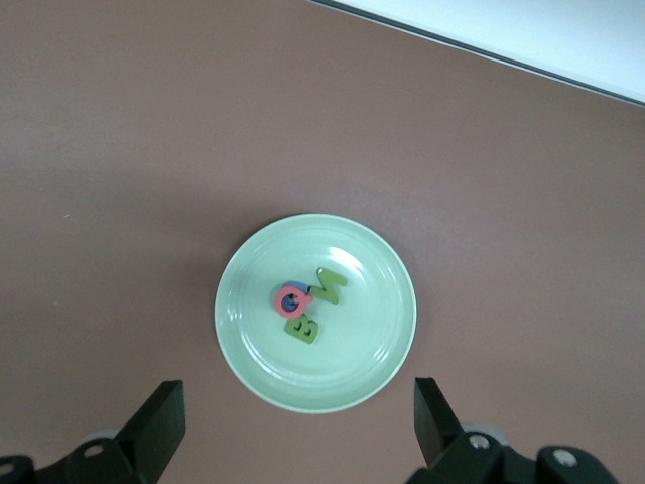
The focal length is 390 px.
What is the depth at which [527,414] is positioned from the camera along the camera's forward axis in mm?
417

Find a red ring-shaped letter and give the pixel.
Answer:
[290,298]

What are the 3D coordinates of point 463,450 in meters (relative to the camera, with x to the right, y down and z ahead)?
(0.036, 0.054, 0.101)

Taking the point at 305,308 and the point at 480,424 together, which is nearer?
the point at 305,308

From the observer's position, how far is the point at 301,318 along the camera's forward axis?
397 mm

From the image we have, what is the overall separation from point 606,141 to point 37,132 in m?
0.586

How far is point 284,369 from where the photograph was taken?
399 millimetres

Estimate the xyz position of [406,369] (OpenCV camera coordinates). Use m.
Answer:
(0.087, 0.133, 0.412)

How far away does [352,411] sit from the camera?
1.355ft

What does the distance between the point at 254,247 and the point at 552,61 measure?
35.8 centimetres

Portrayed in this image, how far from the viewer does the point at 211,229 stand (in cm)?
40.0

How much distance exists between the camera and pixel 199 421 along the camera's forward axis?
40.9 cm

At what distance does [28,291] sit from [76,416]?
0.140m

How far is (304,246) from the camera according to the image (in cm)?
39.4

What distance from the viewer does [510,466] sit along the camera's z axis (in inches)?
3.89

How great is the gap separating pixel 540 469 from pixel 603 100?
43.8cm
